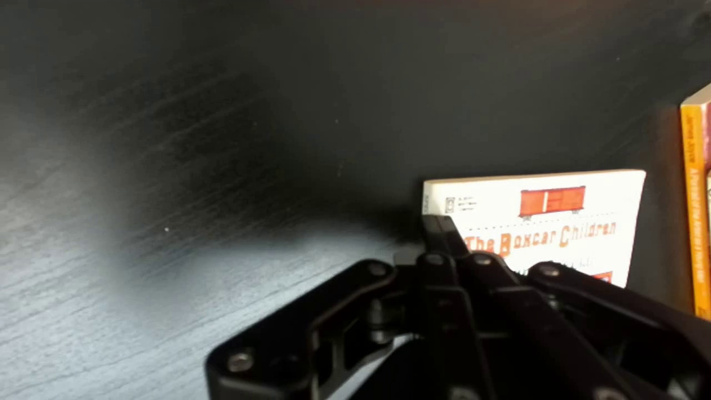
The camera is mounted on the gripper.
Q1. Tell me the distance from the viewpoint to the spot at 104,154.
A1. 12.6 cm

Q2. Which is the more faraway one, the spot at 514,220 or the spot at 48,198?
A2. The spot at 514,220

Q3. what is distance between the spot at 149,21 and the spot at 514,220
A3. 16.5 cm

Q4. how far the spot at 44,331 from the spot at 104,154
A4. 6.0 cm

